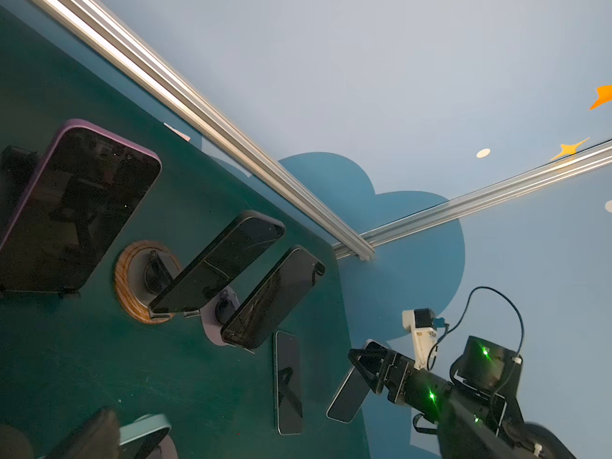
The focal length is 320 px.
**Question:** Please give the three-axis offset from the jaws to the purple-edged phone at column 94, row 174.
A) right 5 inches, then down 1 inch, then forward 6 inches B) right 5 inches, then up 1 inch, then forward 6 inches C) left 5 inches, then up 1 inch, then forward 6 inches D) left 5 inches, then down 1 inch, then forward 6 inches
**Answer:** C) left 5 inches, then up 1 inch, then forward 6 inches

